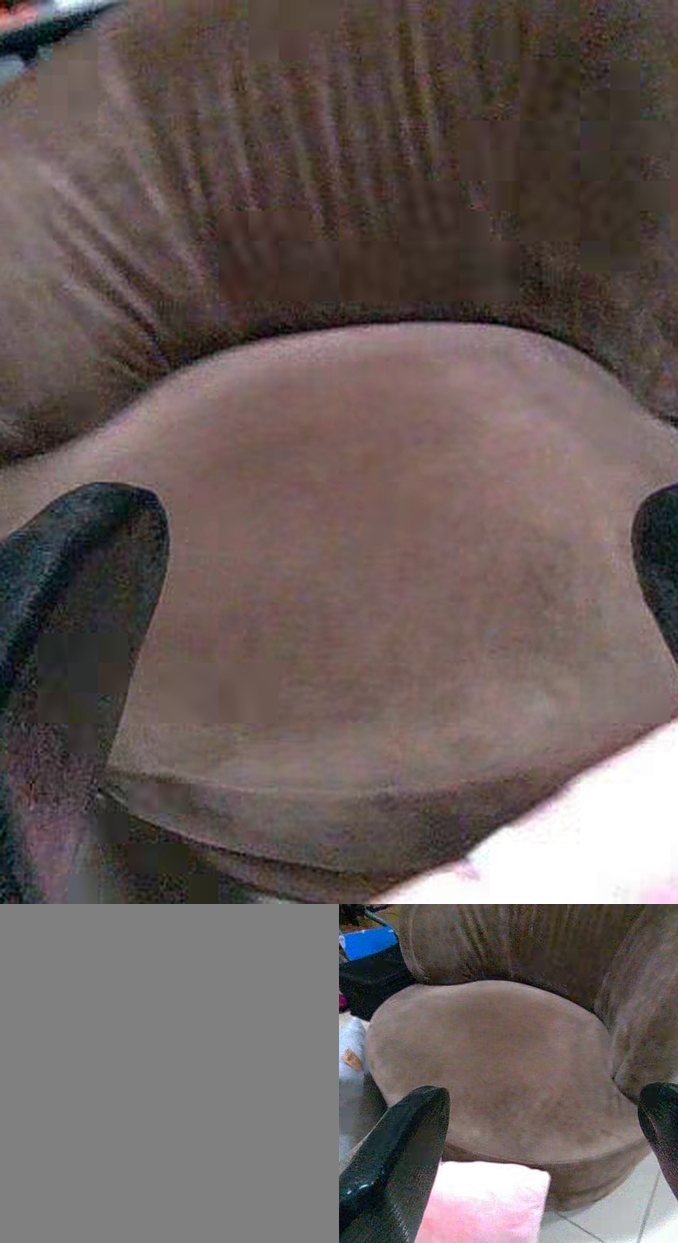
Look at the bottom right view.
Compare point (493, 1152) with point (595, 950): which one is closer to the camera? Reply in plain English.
Point (493, 1152) is closer.
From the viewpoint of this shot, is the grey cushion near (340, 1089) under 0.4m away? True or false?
False.
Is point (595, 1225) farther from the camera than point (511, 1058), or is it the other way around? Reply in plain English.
Point (595, 1225) sits farther back.
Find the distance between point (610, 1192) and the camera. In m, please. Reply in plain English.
About 0.734m from the camera.
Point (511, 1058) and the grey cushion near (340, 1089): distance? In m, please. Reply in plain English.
That's roughly 0.407m.
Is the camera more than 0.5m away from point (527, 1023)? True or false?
True.
